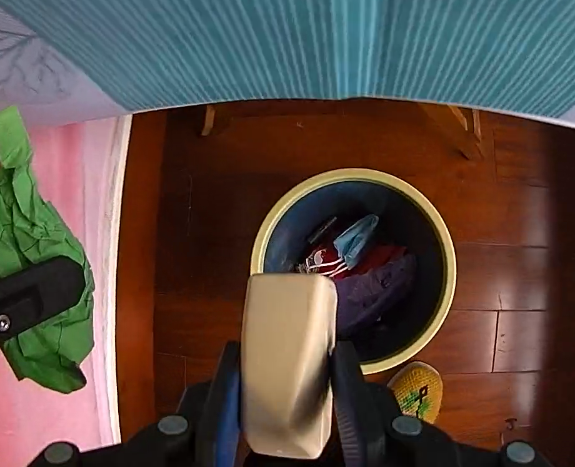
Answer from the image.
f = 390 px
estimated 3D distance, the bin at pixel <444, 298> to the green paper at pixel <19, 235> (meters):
0.412
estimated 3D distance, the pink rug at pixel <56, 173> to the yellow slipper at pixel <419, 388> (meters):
0.613
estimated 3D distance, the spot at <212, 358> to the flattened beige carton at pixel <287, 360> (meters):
0.632
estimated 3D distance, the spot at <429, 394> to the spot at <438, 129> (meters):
0.476
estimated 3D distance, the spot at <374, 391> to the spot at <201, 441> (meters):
0.047
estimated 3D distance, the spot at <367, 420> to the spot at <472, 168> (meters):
0.667
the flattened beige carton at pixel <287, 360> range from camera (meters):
0.105
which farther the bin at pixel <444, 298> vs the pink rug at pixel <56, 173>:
bin
